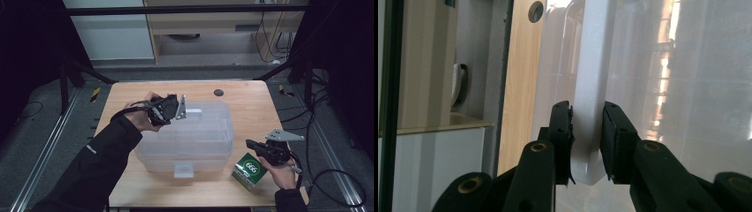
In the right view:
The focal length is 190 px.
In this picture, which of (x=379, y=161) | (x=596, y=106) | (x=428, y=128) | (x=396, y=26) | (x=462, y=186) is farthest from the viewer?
(x=428, y=128)

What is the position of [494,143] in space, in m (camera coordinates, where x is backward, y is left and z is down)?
(-1.525, 0.562, 0.301)

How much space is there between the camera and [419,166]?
3.818 ft

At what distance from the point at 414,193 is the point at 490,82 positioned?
2.890ft

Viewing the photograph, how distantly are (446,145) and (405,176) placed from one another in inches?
10.31

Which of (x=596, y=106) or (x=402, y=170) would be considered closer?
(x=596, y=106)

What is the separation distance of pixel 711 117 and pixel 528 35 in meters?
0.40

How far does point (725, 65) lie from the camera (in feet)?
0.78

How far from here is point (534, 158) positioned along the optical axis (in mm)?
68

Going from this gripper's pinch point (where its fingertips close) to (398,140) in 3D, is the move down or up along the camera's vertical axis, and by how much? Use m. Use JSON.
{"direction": "down", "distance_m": 0.186}

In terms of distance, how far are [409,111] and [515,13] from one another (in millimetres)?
1048

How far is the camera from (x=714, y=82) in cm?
24.4

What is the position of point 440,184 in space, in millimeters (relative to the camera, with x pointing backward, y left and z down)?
(-1278, 837, 528)

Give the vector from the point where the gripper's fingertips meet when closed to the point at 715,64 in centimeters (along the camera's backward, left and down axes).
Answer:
(-13.0, -18.3, -6.0)

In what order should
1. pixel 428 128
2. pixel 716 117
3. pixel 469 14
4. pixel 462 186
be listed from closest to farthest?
pixel 462 186, pixel 716 117, pixel 428 128, pixel 469 14

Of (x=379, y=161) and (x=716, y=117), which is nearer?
(x=716, y=117)

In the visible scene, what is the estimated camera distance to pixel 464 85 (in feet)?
5.89

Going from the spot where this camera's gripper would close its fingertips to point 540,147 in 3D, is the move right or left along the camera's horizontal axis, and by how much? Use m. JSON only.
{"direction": "left", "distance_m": 0.019}

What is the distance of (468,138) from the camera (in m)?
1.39

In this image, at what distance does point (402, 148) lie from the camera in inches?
42.89

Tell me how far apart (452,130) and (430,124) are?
0.13 metres

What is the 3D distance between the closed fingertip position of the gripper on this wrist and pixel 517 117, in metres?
0.39

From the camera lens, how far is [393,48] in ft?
2.50

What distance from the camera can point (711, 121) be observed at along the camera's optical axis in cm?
24.6

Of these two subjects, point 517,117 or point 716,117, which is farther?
point 517,117

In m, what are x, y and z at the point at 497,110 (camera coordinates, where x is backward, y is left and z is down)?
(-1.502, 0.533, 0.040)

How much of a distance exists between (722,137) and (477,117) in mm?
1726
